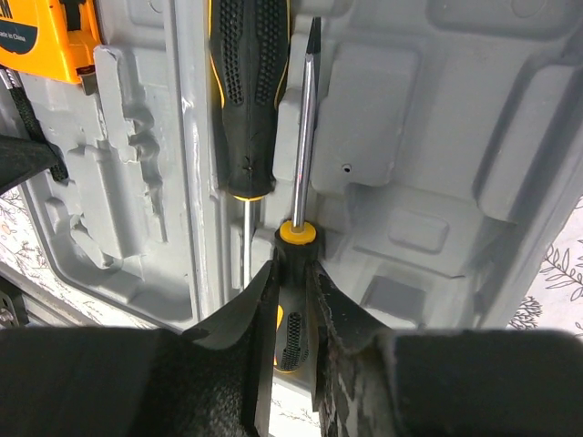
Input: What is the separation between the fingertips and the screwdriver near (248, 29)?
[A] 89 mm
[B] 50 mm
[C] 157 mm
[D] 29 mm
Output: A
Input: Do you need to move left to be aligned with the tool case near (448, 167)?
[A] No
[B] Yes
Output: A
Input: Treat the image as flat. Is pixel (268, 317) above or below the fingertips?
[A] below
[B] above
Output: A
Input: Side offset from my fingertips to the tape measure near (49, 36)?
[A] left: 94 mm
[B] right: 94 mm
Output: A
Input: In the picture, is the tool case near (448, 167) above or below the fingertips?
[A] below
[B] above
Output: B
